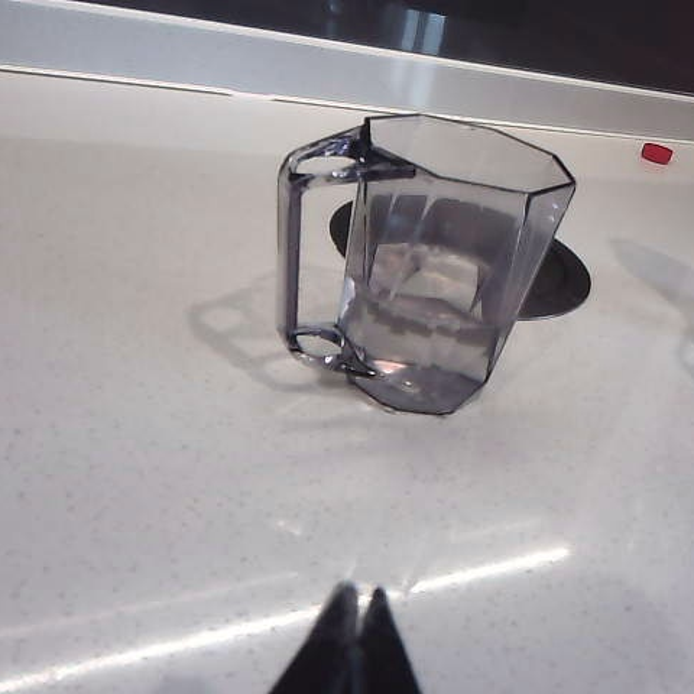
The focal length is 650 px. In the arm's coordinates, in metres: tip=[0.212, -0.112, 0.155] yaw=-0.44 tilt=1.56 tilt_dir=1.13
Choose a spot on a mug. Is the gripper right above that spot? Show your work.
Mug: pixel (421, 260)
Going straight down, the gripper lands: below the image
Gap right in the image ≈ 0.007 m
Gap up in the image ≈ 0.157 m
Image right, in the arm's axes = (cos(yaw), sin(yaw)) = (cos(-0.44), sin(-0.44)) = (0.905, -0.426)
Image up, in the arm's axes = (-sin(yaw), cos(yaw)) = (0.426, 0.905)
Move = gap right × image right + gap up × image up = 0.007 × (0.905, -0.426) + 0.157 × (0.426, 0.905) = (0.073, 0.139) m
New position = tip + move = (0.212, -0.112) + (0.073, 0.139) = (0.285, 0.027) m
Length of the move = √(0.073² + 0.139²) = 0.157 m
Lined up (within 0.02 m)? 0.157 ≥ 0.02, so no
